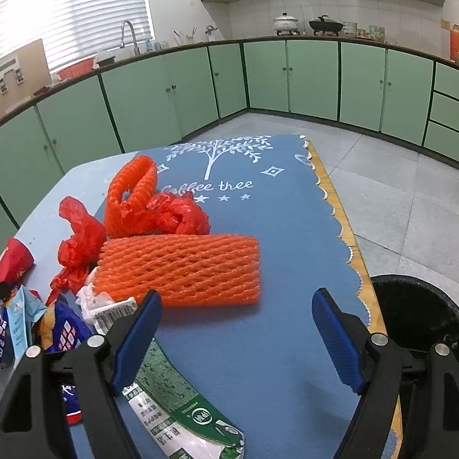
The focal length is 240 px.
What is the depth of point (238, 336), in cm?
16.9
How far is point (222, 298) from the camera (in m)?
0.17
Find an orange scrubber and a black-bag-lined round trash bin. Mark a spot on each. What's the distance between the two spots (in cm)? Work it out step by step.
Orange scrubber: at (192, 271), depth ~ 16.7 cm
Black-bag-lined round trash bin: at (420, 317), depth ~ 37.6 cm
Gap across the image ~ 45.5 cm
Depth gap = 37.6 - 16.7 = 20.9 cm
Distance = sqrt(gap across the image**2 + depth gap**2) = sqrt(45.5**2 + 20.9**2) = 50.1 cm
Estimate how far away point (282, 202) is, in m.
0.28
